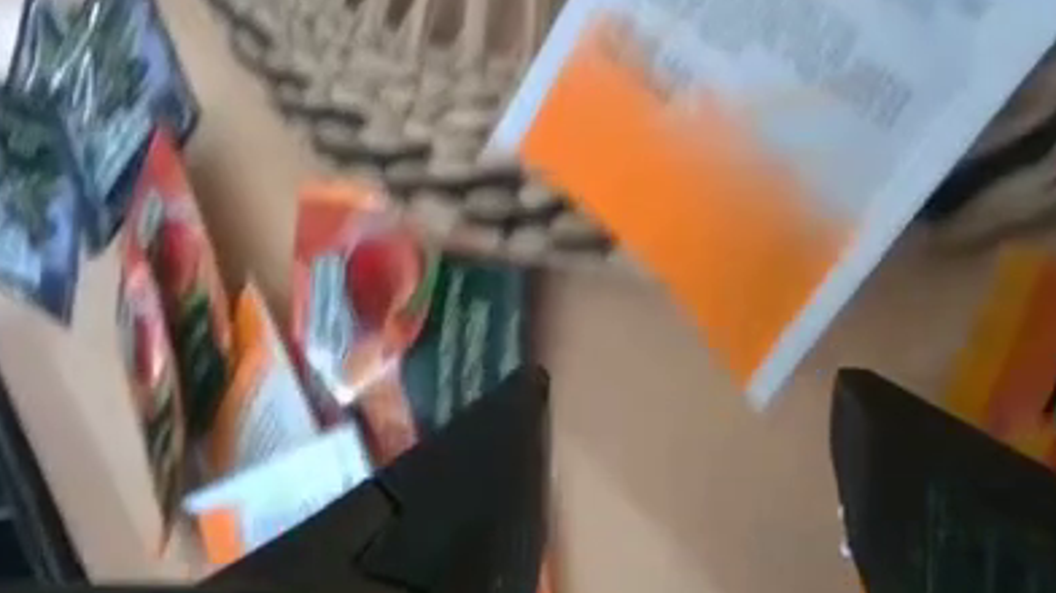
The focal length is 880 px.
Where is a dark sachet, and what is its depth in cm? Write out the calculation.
Pixel: (25, 257)
Endpoints: (22, 296), (31, 104)
Span in pixels = √((31 - 22)² + (296 - 104)²) = 192 px
Real span ≈ 6.8 cm
Depth = focal length · real span / span in pixels = 880 · 6.8 / 192 = 31.2 cm
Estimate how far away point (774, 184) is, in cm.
10.5
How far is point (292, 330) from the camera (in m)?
0.197
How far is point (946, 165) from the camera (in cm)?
9.4
